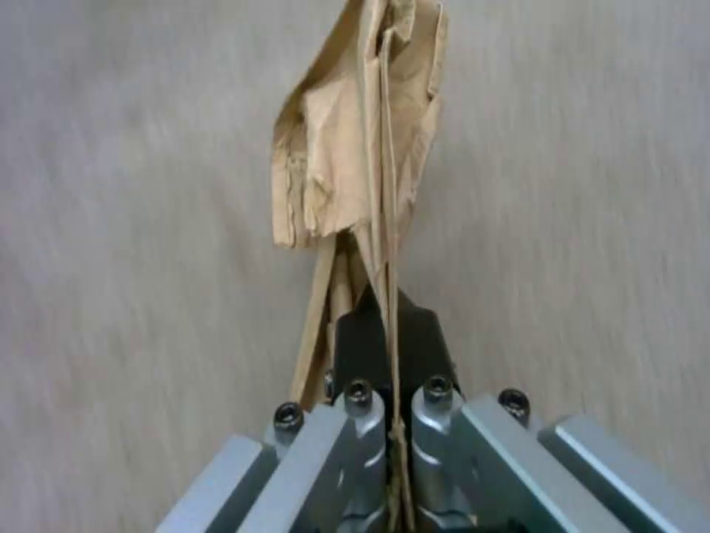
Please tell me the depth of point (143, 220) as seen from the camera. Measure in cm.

21.2 centimetres.

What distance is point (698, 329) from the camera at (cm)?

16.7 centimetres.

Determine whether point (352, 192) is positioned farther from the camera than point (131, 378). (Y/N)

N.

